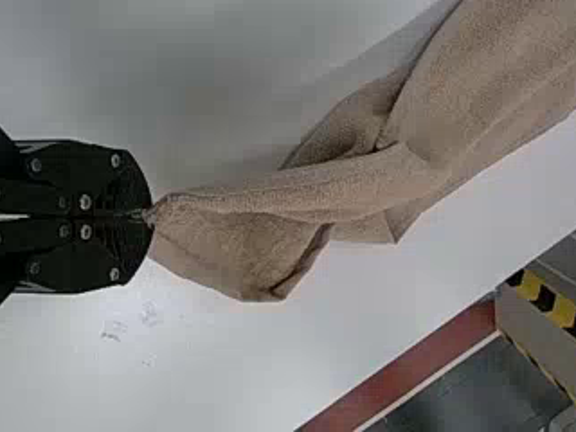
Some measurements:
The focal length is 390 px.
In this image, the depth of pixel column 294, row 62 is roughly 24.6 cm.
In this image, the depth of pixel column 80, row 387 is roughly 31.7 cm.
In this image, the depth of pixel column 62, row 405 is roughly 31.9 cm.
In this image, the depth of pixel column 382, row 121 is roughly 28.5 cm.
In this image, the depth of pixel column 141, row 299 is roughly 29.5 cm.
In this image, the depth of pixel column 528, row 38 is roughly 29.3 cm.
